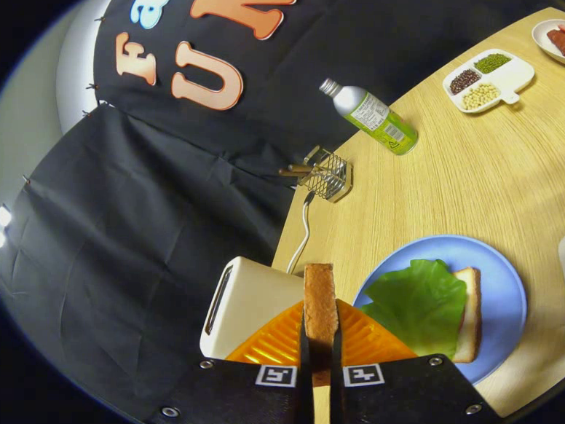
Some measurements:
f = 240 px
Pick the nearer of the spot at pixel [311, 254] and the cream-white toaster located at [246, 301]. -> cream-white toaster located at [246, 301]
Estimate the distance from the camera to the round light-blue plate located at [501, 283]. (Unit: centimeters) -> 12.6
Which of the spot at pixel [323, 274] and the light wood-grain tabletop located at [490, 174] is at the front, depth-wise? -> spot at pixel [323, 274]
What distance is the green label located at [375, 117] from the camera at (centimeters)? -> 32.4
Please estimate how far the light wood-grain tabletop located at [490, 174] lies from the spot at pixel [323, 274]. (Unit: centimeters) -> 23.7
Depth estimate for the spot at pixel [204, 134], please. (Unit: centimeters) -> 104.8
Which is the closer of the two, the spot at pixel [385, 140] or the spot at pixel [202, 49]? -> spot at pixel [385, 140]
Depth check: which is nearer the camera, the spot at pixel [475, 300] or the spot at pixel [257, 221]? -> spot at pixel [475, 300]
